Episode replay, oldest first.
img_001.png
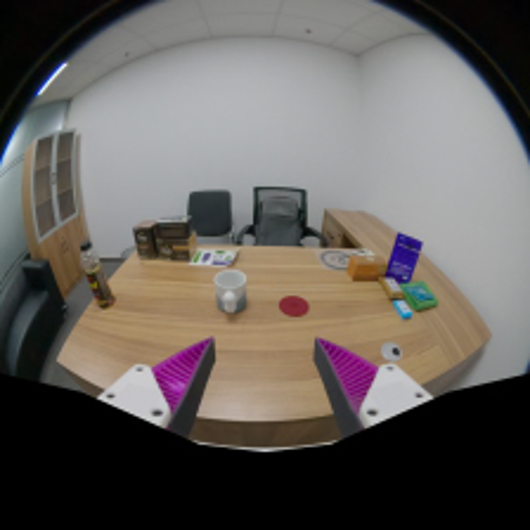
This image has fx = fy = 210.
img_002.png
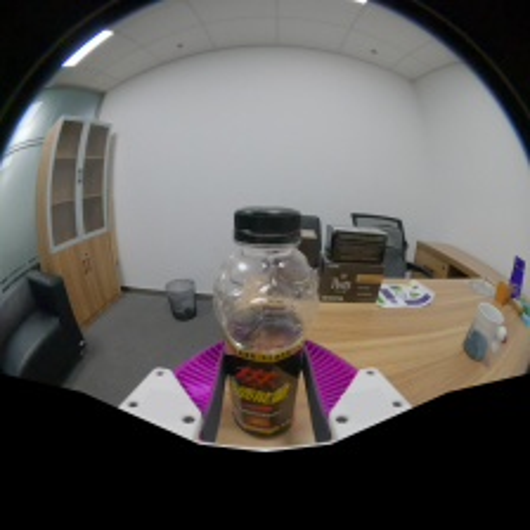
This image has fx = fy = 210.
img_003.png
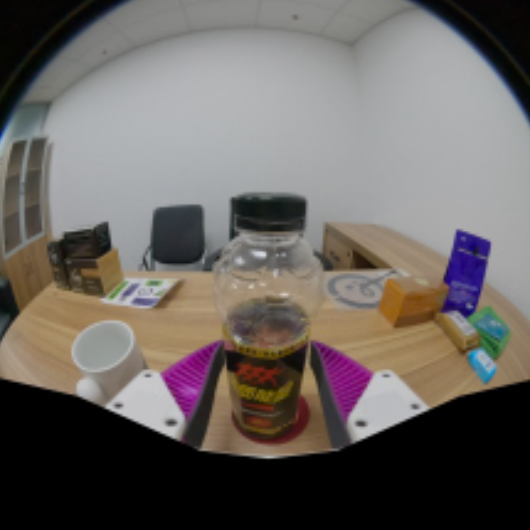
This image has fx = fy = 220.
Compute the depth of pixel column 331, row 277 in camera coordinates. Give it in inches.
About 21.9 inches.
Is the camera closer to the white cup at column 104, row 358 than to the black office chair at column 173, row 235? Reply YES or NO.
YES.
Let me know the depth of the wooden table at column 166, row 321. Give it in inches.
About 14.2 inches.
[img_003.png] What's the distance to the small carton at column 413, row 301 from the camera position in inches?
About 12.8 inches.
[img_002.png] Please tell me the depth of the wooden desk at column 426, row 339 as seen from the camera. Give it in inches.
About 11.6 inches.
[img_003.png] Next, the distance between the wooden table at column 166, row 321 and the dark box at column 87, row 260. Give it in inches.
About 10.5 inches.
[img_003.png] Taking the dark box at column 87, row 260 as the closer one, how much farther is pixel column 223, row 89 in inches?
About 32.9 inches.
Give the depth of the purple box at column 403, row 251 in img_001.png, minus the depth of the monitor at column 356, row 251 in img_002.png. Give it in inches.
11.1 inches.
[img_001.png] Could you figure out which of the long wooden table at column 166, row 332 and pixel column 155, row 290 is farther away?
Pixel column 155, row 290.
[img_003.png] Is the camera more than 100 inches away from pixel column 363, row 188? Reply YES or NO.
NO.
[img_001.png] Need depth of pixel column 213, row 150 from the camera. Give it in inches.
About 64.6 inches.
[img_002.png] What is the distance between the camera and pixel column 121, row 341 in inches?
About 47.5 inches.
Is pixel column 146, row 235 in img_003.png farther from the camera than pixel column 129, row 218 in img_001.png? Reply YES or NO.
NO.
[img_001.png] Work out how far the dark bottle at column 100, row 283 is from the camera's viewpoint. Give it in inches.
About 19.2 inches.
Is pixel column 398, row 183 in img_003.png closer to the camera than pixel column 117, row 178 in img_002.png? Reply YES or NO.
YES.
